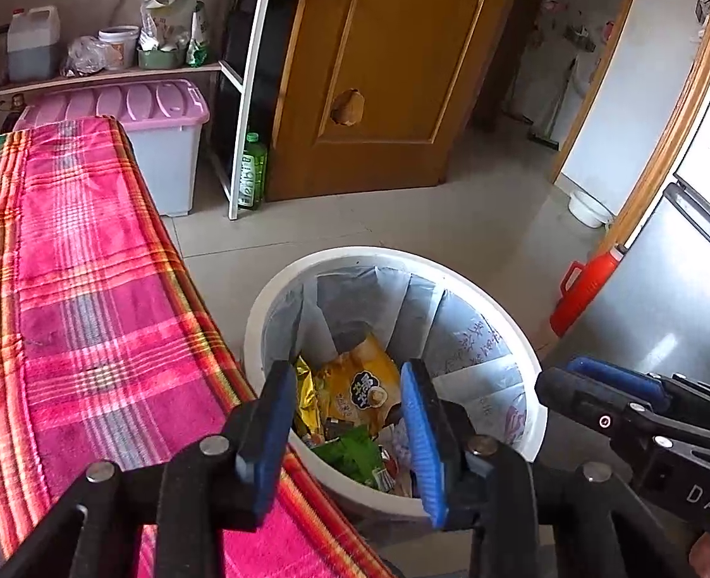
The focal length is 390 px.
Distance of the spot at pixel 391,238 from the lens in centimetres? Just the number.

124.0

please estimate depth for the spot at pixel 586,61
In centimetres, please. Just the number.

259.5

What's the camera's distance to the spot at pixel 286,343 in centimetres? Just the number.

34.4

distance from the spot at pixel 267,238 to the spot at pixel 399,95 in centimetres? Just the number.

63.8

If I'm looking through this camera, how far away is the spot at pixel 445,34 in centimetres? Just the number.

105.8

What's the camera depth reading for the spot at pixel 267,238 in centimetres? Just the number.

107.6

